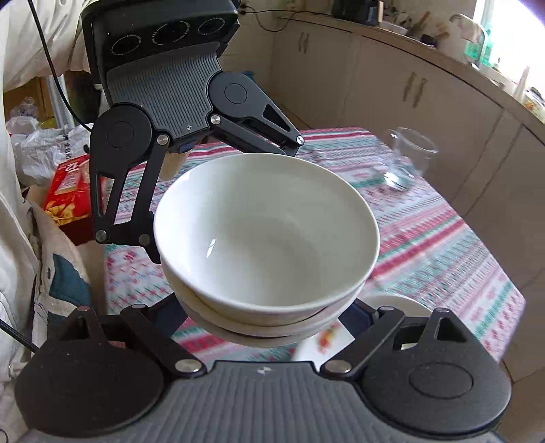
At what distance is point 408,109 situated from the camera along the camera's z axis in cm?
83.0

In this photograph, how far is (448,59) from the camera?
540 mm

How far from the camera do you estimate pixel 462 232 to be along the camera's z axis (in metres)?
0.358

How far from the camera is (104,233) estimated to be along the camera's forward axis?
12.4 cm

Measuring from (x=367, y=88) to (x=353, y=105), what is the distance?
0.134 meters

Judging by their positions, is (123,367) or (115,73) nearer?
(123,367)

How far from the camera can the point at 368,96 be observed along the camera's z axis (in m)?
0.997

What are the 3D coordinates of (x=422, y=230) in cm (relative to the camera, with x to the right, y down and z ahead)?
(25.3, -0.6, 34.8)

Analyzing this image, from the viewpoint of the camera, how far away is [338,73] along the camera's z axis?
3.602ft

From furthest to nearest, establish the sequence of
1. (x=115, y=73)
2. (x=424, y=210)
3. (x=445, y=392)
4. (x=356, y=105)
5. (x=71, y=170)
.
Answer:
(x=356, y=105) → (x=71, y=170) → (x=424, y=210) → (x=115, y=73) → (x=445, y=392)

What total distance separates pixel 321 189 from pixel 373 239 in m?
0.046

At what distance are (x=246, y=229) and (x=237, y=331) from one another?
2.77 inches

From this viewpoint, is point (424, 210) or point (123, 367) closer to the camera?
point (123, 367)

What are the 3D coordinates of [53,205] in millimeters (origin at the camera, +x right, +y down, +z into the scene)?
(-513, -70, 462)

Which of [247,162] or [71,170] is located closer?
[247,162]

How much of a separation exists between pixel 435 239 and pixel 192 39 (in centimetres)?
40.6

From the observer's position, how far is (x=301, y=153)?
1.467ft

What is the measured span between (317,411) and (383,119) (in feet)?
3.949

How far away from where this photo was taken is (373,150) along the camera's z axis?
49.5 centimetres

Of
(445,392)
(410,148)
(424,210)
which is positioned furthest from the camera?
(424,210)

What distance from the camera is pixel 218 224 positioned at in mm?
139

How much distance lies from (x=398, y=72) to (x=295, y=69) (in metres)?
0.813

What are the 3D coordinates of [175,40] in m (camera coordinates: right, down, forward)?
(-0.051, -0.111, 0.108)
